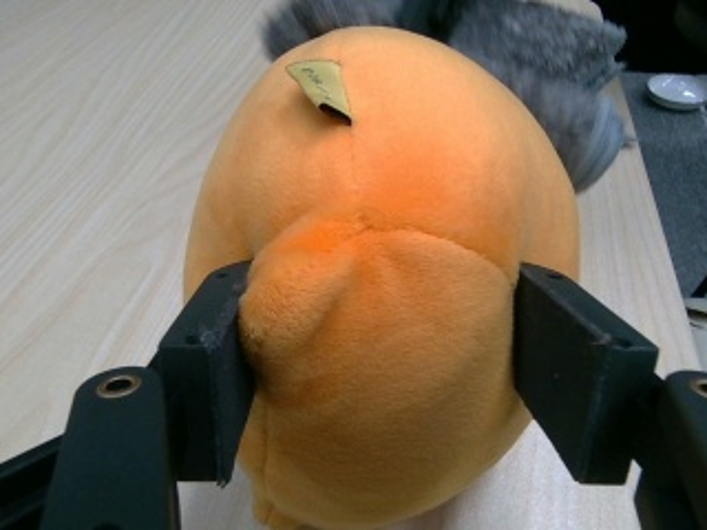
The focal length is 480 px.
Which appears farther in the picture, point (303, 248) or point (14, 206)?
point (14, 206)

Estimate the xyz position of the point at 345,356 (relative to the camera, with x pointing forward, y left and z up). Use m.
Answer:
(0.079, 0.001, -0.015)

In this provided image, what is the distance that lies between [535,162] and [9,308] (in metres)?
0.229

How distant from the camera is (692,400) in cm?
6.2

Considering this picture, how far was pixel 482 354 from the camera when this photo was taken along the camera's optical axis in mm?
83

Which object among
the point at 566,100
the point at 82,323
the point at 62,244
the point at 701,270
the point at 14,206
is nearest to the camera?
the point at 566,100

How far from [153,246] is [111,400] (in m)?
0.189

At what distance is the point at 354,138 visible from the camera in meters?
0.083

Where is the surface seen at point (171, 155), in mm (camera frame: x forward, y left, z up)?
(285, 110, 66)

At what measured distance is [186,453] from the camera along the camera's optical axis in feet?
0.232

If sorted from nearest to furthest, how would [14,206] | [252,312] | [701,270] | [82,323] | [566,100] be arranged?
[252,312]
[566,100]
[82,323]
[14,206]
[701,270]

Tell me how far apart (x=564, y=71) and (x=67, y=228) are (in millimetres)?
244

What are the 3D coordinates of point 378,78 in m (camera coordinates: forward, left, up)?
(0.088, -0.005, 0.034)

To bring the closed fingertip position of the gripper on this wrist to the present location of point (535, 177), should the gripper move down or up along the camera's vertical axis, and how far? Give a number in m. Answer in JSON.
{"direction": "up", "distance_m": 0.025}

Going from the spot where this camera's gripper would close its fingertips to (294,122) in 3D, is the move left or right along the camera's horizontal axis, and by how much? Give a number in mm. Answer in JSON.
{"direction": "left", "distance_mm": 17}

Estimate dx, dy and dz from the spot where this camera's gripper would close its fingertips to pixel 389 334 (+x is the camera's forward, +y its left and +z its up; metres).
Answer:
(-0.035, 0.001, -0.004)

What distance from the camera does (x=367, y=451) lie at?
8.3cm

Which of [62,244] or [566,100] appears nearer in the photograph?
[566,100]

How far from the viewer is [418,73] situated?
90 millimetres

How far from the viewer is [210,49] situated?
37.9 cm

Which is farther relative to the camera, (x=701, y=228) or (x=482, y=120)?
(x=701, y=228)

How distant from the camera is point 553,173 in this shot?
0.352 ft

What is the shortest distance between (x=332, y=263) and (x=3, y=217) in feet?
0.857

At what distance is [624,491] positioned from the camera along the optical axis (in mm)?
151

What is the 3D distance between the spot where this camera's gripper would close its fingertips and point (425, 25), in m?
0.122

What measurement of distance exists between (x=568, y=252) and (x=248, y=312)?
0.074 meters

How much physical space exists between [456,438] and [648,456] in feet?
0.097
